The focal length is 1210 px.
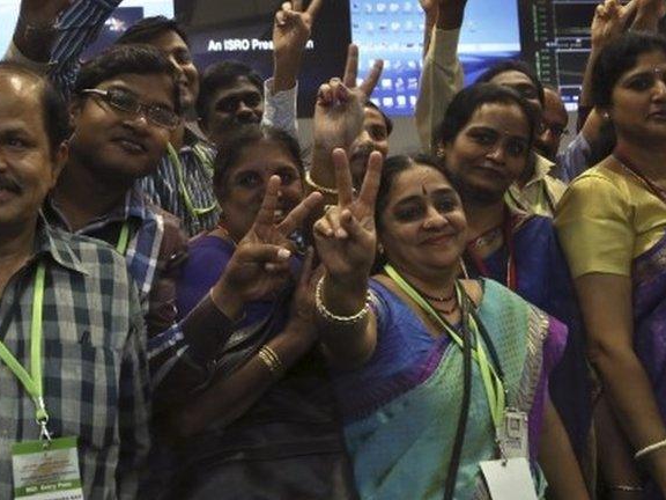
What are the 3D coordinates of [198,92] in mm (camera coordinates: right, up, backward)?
(-368, 431, -3292)

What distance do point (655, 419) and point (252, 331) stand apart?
2.86 ft

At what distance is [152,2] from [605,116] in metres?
2.51

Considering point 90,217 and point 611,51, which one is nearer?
point 90,217

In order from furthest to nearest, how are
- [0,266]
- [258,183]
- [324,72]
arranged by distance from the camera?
[324,72]
[258,183]
[0,266]

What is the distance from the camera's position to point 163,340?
6.80 feet

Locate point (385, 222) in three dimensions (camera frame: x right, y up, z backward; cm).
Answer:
(10, 5, -228)

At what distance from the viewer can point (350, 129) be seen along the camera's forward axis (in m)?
2.44

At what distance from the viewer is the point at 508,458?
210cm

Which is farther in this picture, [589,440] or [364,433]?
[589,440]

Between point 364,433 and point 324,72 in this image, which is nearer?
point 364,433

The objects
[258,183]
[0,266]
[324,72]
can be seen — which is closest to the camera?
[0,266]

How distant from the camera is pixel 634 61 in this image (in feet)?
8.93

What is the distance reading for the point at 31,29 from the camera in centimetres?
238

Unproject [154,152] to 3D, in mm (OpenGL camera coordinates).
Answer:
(-346, 189, -2335)

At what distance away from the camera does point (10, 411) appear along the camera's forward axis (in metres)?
1.83

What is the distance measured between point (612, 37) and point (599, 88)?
0.31 meters

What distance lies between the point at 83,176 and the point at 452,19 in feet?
3.75

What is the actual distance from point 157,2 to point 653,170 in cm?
278

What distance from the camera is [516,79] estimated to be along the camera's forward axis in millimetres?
3197

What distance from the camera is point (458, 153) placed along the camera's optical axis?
104 inches

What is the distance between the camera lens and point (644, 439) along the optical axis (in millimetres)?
2453

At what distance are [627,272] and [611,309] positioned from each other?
0.31ft
